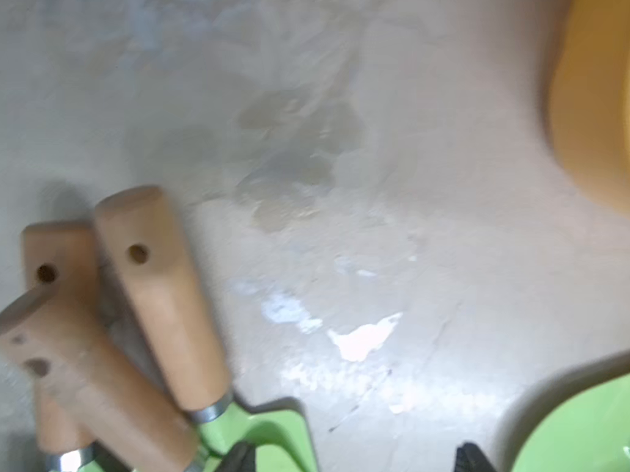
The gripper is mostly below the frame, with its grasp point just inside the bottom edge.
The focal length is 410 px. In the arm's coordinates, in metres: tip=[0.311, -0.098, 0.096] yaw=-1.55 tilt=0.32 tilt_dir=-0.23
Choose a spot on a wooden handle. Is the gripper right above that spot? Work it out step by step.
Wooden handle: pixel (140, 229)
Where the gripper would land: (351, 327)
Offset right in the picture ≈ -0.067 m
Offset up in the picture ≈ 0.046 m
Picture right, in the arm's axes = (cos(yaw), sin(yaw)) = (cos(-1.55), sin(-1.55)) = (0.021, -1.000)
Picture up, in the arm's axes = (-sin(yaw), cos(yaw)) = (1.000, 0.021)
Move = offset right * picture right + offset up * picture up = -0.067 * (0.021, -1.000) + 0.046 * (1.000, 0.021) = (0.045, 0.068) m
New position = tip + move = (0.311, -0.098) + (0.045, 0.068) = (0.356, -0.030) m
Distance to move = sqrt(0.045^2 + 0.068^2) = 0.082 m
Lined up (within 0.02 m)? 0.082 >= 0.02, so no
